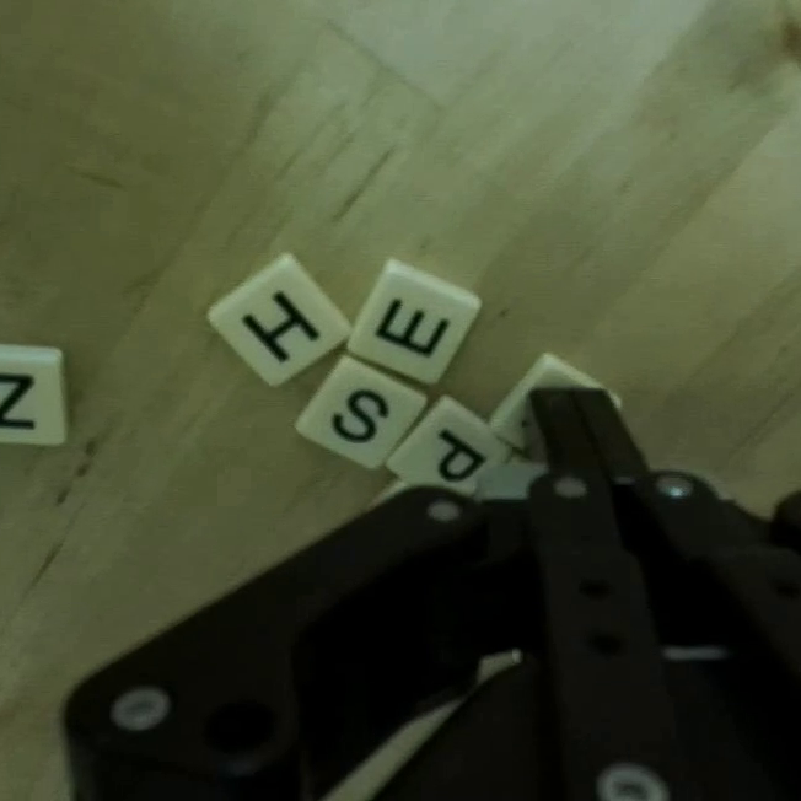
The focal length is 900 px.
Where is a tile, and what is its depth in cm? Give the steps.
Pixel: (277, 317)
Edges: (246, 280), (312, 363)
Span in pixels = √((312 − 246)² + (363 − 280)²) = 106 px
Real span ≈ 1.9 cm
Depth = focal length × real span ÷ span in pixels = 900 × 1.9 ÷ 106 = 16.1 cm
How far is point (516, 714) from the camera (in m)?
0.087
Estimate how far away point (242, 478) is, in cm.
18.0
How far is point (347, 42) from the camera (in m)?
0.141
